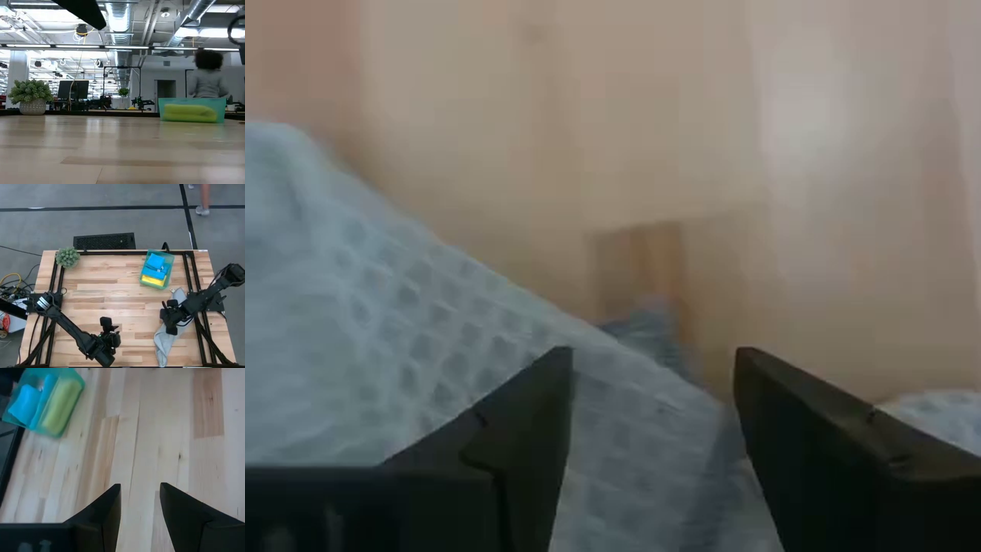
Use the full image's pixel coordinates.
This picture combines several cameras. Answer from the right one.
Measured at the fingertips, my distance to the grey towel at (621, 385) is 0.9 centimeters.
